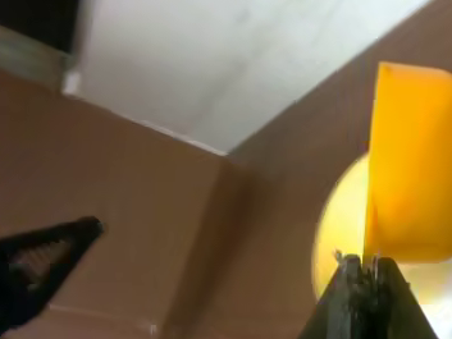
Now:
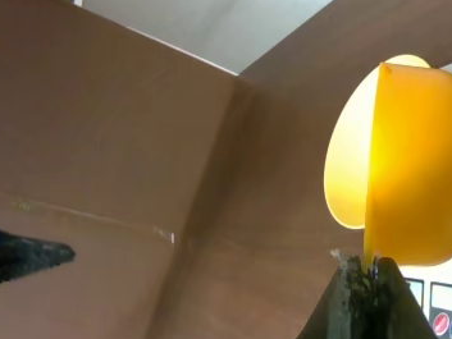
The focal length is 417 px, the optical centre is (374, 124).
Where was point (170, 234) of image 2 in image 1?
[151, 326]
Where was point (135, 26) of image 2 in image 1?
[125, 111]
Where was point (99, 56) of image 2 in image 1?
[88, 142]
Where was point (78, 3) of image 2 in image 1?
[72, 90]
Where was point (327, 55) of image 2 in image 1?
[314, 138]
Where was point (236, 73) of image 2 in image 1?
[223, 152]
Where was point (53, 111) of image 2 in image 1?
[37, 199]
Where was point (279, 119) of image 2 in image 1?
[268, 201]
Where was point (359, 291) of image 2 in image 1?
on the gripper
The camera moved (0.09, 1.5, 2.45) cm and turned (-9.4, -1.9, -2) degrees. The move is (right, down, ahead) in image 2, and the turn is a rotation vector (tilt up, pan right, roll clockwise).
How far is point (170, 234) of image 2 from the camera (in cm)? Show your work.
In image 1: (151, 326)
Lens distortion: small
Without the rotation = (151, 326) rotated by (9.4, 1.9, 2) degrees = (176, 238)
Shift in x = 176 - 170 = 6 px, too small to triangulate
Estimated depth ≈ 89.1 cm
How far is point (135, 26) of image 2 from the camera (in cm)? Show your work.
In image 1: (125, 111)
Lens distortion: small
Without the rotation = (125, 111) rotated by (9.4, 1.9, 2) degrees = (140, 34)
Shift in y = 34 - 26 = 8 px, too small to triangulate
Estimated depth ≈ 93.4 cm
